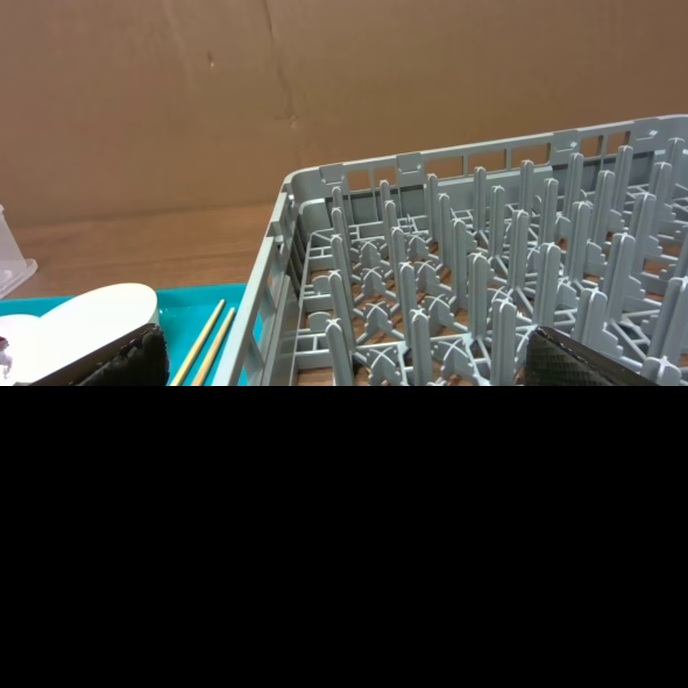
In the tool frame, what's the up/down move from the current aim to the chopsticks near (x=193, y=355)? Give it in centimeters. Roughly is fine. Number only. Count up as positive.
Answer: -19
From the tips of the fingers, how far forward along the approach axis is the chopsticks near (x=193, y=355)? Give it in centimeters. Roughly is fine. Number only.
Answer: 18
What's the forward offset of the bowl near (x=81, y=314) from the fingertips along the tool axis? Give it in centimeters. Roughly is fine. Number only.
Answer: 21
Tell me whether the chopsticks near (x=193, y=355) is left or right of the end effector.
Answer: left
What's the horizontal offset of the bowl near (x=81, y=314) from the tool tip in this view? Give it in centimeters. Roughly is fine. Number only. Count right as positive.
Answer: -25
